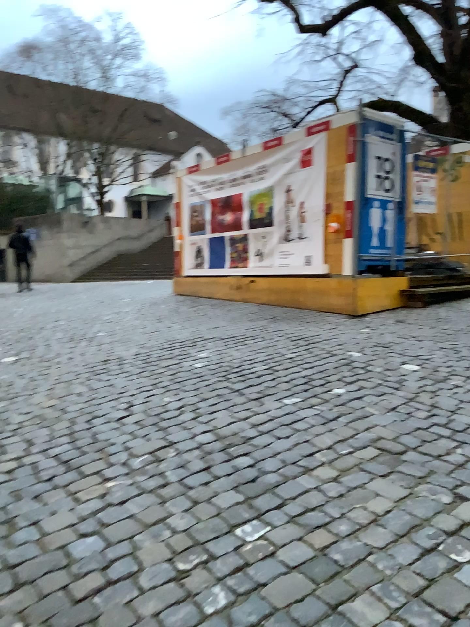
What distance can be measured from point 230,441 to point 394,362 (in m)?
2.12

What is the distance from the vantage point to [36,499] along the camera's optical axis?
99.1 inches

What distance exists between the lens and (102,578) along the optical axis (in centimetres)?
193

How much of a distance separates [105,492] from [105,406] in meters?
1.26

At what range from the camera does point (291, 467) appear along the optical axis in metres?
2.74

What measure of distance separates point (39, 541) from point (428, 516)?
166cm

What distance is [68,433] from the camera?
3297 millimetres

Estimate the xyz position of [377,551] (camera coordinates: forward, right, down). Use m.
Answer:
(2.02, 0.56, 0.95)

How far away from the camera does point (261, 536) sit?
215cm

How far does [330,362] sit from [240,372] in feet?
2.80

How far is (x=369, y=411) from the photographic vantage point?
348cm

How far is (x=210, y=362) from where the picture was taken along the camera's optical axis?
4.84 m

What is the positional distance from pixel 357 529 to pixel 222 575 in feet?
2.02

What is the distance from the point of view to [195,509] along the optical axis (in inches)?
93.2

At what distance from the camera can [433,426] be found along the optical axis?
320cm

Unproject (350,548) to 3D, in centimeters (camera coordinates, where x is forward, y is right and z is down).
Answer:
(205, 46, 95)

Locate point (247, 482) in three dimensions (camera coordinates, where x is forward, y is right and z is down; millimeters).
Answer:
(2594, 66, 878)
